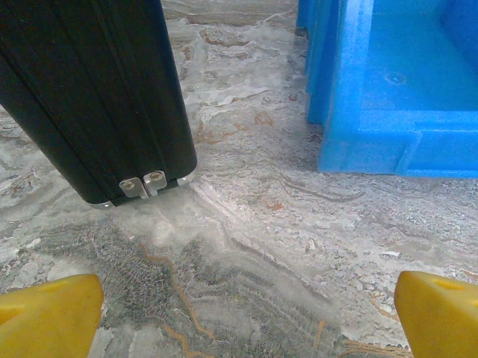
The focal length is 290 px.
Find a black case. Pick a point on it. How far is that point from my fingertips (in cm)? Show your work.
Where the fingertips would meet: at (246, 289), depth: about 9.3 cm
Black case: at (90, 87), depth: about 10.5 cm
Ahead = object depth - fingertip depth = 10.5 - 9.3 = 1.2 cm
Right of the fingertips: about -5.6 cm
Down from the fingertips: about -6.8 cm
Total distance = sqrt(ahead^2 + right^2 + down^2) = sqrt(1.2^2 + (-5.6)^2 + (-6.8)^2) = 8.9 cm
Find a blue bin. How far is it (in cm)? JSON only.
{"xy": [392, 63], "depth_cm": 24.6}
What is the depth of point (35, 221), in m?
0.17
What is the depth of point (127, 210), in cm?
17.4
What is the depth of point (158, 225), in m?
0.17
